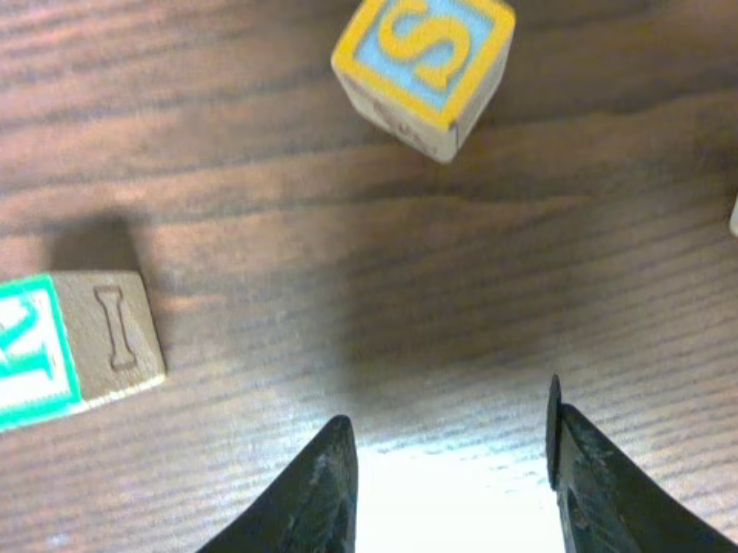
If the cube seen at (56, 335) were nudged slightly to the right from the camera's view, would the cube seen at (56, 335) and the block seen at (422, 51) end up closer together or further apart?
Closer together
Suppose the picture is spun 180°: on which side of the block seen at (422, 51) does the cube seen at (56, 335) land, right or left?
Right
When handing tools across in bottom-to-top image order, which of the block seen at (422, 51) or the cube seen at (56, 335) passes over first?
The cube
